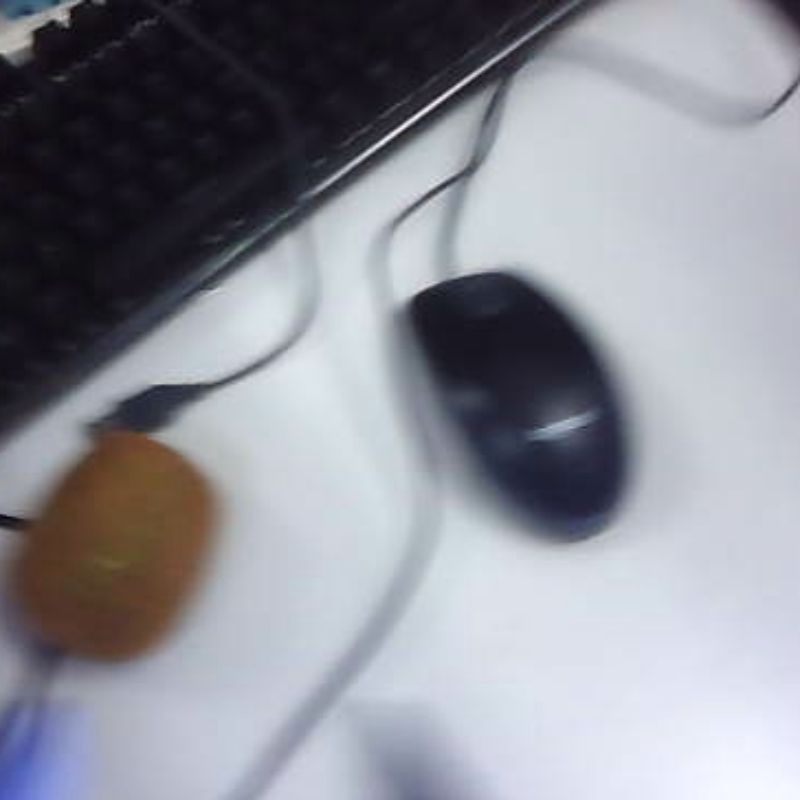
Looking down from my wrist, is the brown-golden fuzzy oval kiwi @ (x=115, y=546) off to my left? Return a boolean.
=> True
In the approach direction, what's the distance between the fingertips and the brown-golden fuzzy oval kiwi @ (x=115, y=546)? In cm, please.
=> 16.4
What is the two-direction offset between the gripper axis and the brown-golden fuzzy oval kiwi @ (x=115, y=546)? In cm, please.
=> left by 5.0, then down by 12.6
